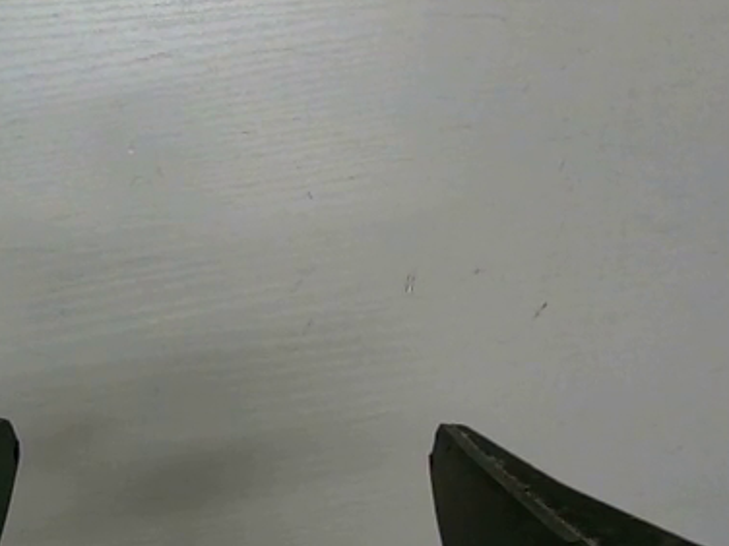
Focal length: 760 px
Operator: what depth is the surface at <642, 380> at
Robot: 31.0 cm
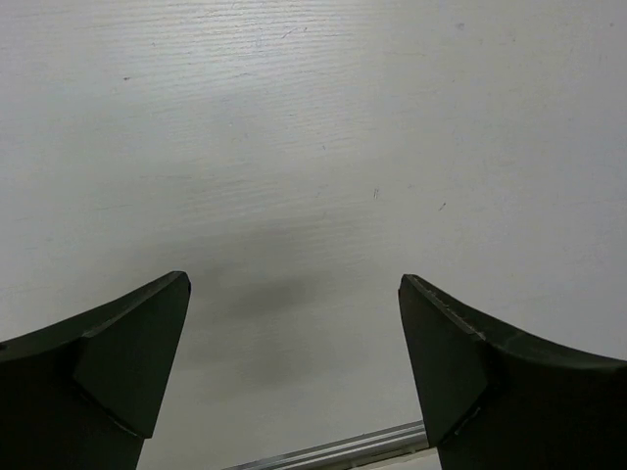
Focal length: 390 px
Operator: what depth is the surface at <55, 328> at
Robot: 9.0 cm
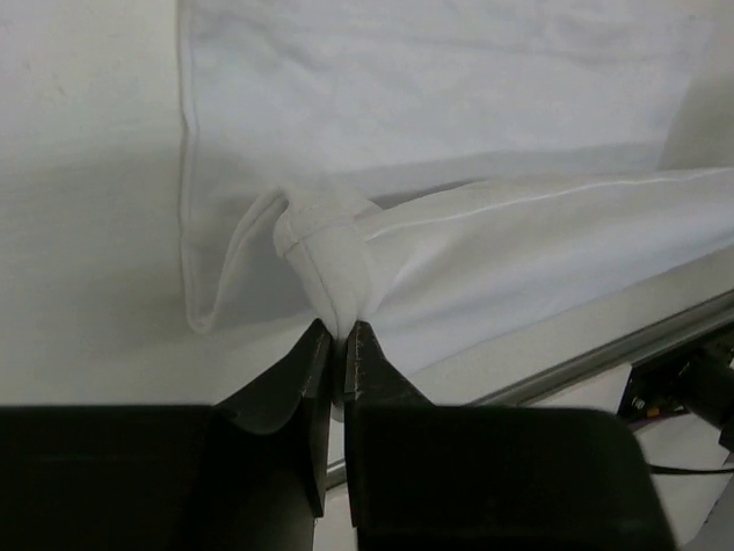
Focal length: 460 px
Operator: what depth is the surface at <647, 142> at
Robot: 31.7 cm
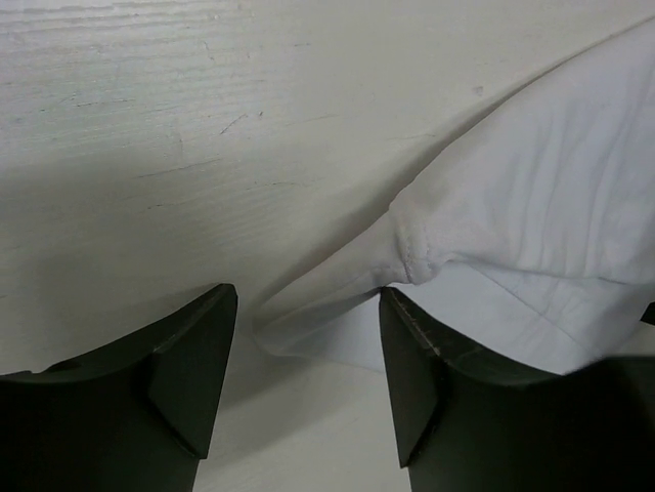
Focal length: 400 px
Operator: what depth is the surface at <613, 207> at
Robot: 24.1 cm
